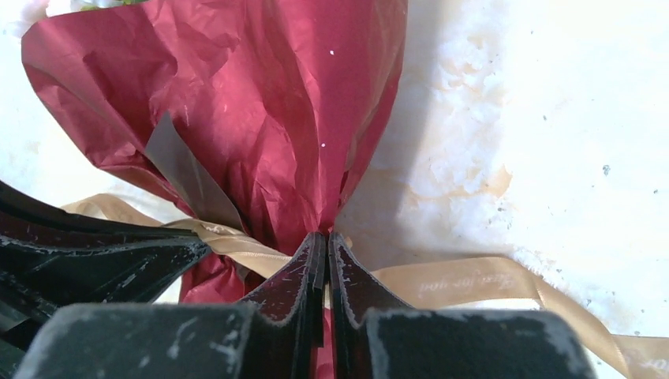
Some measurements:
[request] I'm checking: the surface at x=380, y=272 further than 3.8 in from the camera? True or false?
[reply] true
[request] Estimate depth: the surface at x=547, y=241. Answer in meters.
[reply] 0.200 m
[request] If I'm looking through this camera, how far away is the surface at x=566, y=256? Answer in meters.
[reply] 0.197 m
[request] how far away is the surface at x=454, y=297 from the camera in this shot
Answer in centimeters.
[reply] 20.4 cm
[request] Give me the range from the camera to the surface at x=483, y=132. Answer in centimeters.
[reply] 21.5 cm
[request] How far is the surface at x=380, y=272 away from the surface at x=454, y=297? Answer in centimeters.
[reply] 4.7 cm
